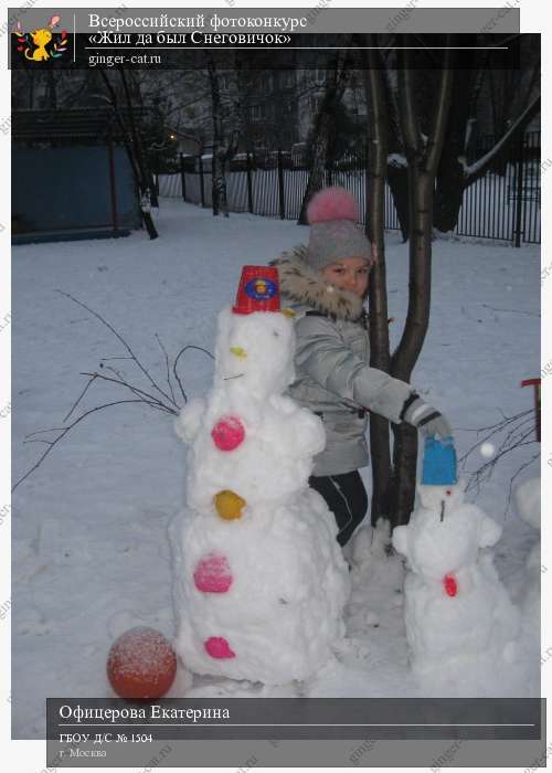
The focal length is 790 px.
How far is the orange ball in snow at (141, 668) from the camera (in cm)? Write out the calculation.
Opposite edges: (141, 628), (141, 700)
True span ~ 24.0 cm
Span in the image = 700 - 628 = 72 px
Distance from the camera = focal length * true span / span in the image = 790 * 24.0 / 72 = 263.3 cm
